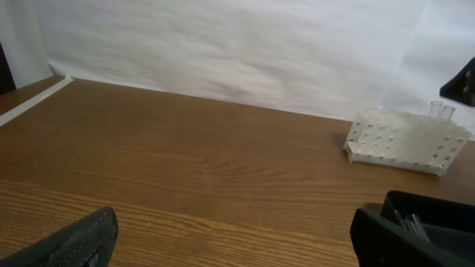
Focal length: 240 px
**Question:** Which image direction, right or left, takes a centred tool away from the white perforated plastic rack located at x=395, y=139?
**Answer:** left

**Question:** Between saying the white perforated plastic rack located at x=395, y=139 is on the photo's right and saying it is on the photo's left, which is accurate, the first or the second?
**Answer:** the first

**Question:** Which direction, left or right, would you tug the test tube located at x=436, y=104 to get it farther from the middle of the image?
**Answer:** right

